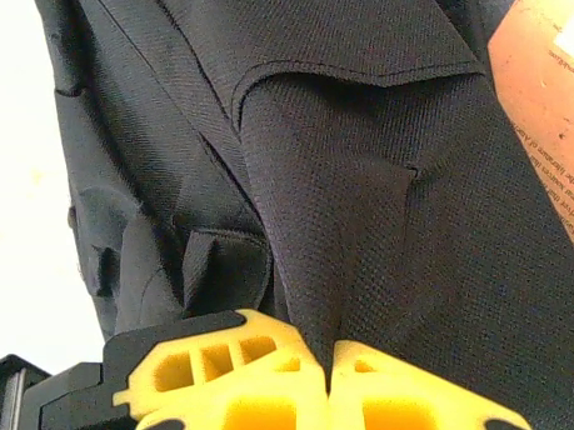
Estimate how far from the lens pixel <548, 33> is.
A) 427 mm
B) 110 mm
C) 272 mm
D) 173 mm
D
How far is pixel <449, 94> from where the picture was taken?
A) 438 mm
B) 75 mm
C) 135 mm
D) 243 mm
C
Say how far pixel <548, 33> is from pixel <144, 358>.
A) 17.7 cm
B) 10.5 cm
A
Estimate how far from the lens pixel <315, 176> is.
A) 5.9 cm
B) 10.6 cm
B
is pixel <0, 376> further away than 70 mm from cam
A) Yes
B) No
A
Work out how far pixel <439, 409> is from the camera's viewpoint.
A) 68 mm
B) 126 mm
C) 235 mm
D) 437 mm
A
